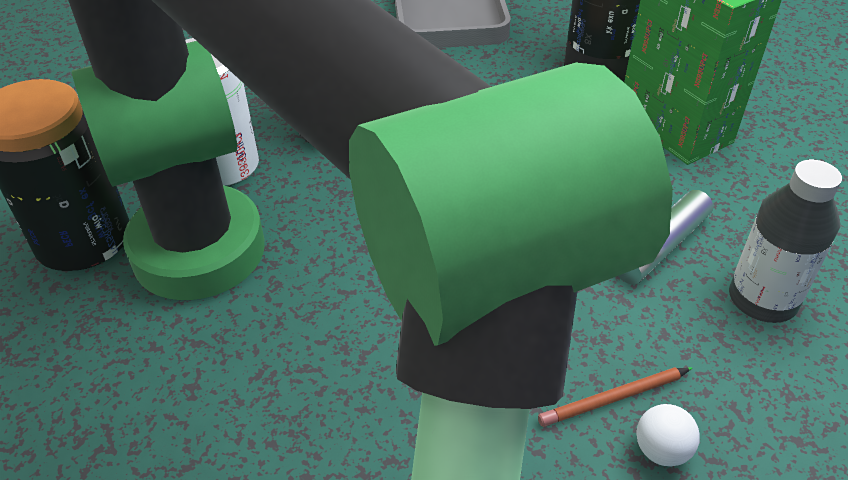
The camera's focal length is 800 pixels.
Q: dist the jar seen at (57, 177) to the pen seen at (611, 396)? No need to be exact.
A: 43 centimetres
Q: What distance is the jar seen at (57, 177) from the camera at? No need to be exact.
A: 59 centimetres
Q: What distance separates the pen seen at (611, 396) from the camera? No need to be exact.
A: 56 centimetres
